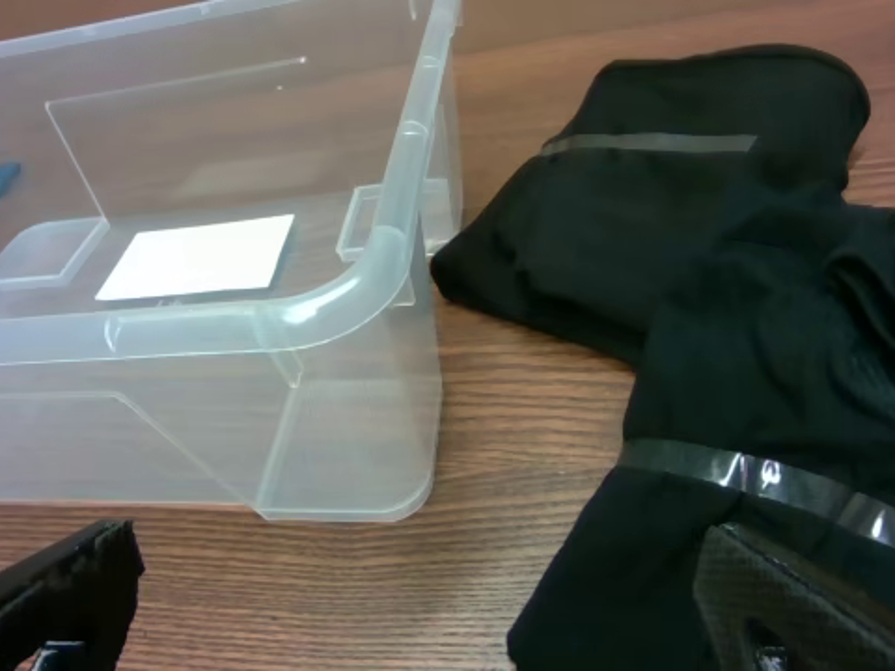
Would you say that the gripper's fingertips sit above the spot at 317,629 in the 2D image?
yes
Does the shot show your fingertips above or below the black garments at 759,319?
below
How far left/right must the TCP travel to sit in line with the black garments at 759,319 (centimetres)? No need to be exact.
right by 13 cm
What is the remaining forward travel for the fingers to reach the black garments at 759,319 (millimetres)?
135 mm
